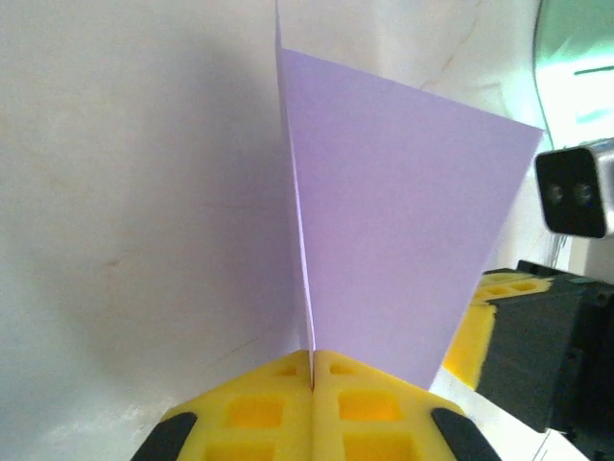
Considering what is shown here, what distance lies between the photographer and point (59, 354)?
0.276 feet

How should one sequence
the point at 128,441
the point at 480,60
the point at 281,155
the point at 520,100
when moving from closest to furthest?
1. the point at 128,441
2. the point at 281,155
3. the point at 480,60
4. the point at 520,100

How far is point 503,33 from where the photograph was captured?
268 millimetres

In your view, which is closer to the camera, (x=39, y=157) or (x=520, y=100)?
(x=39, y=157)

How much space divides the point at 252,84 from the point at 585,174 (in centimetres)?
14.2

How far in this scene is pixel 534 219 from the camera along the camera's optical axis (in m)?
0.395

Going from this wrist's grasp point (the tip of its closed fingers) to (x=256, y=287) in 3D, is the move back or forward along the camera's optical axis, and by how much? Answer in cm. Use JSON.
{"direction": "forward", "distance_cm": 3.1}

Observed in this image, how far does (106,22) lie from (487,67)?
0.247m

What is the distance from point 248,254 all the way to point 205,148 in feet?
0.117

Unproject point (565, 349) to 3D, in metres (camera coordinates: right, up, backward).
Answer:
(0.099, -0.046, -0.143)

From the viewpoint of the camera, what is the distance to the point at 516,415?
0.145m

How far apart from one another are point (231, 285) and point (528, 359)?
0.380 ft

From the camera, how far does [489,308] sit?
142mm

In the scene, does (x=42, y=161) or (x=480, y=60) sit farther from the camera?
(x=480, y=60)

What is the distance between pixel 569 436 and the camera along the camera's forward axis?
15.3cm

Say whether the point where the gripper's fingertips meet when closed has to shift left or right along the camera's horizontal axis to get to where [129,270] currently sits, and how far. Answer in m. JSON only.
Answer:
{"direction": "left", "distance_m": 0.046}

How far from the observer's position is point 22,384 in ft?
0.262

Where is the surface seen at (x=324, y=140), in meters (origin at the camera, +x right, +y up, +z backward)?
(0.005, 0.026, -0.112)

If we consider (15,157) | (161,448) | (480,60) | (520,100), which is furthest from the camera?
(520,100)

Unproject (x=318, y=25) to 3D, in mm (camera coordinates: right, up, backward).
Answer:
(4, 72, -132)

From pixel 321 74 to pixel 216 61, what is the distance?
3.0 centimetres

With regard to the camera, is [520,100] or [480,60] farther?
[520,100]

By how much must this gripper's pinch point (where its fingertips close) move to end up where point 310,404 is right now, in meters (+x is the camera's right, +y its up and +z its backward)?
(-0.001, 0.005, 0.028)

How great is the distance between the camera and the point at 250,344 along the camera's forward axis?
125mm

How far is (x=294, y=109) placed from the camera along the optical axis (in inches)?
4.35

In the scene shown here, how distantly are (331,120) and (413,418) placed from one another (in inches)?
3.22

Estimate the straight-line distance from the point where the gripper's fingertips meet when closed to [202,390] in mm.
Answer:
41
